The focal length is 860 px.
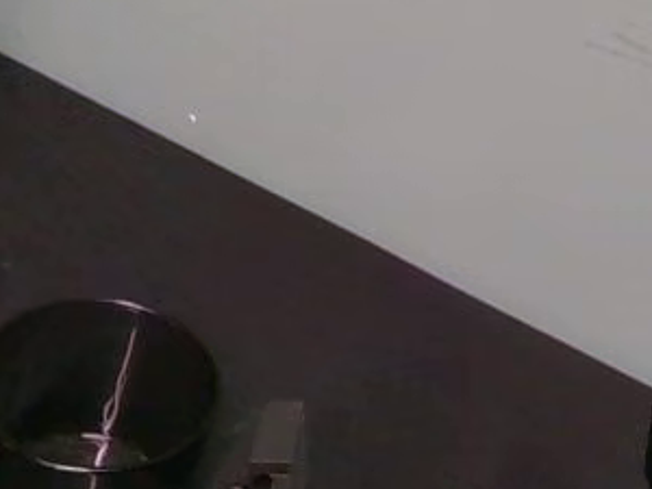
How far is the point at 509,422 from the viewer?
36.1 centimetres

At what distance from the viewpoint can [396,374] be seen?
1.204 feet

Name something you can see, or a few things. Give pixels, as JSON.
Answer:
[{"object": "glass", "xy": [90, 442]}]

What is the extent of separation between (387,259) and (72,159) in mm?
161

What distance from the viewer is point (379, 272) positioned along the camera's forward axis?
0.425 m

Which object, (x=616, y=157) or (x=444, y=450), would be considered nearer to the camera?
(x=444, y=450)

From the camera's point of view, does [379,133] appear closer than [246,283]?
No

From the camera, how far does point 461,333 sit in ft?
1.322

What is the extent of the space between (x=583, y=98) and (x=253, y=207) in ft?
0.565

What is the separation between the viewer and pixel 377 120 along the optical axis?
0.425 meters

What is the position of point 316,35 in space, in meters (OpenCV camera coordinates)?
(-0.005, -0.103, 0.420)

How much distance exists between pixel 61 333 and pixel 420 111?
0.209 meters

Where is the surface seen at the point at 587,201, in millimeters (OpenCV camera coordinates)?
(124, -20, 395)

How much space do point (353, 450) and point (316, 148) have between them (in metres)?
0.174

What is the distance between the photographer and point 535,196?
1.327ft

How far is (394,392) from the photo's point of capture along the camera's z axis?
0.358 metres

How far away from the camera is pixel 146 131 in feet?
1.555

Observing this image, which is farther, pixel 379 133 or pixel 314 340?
pixel 379 133
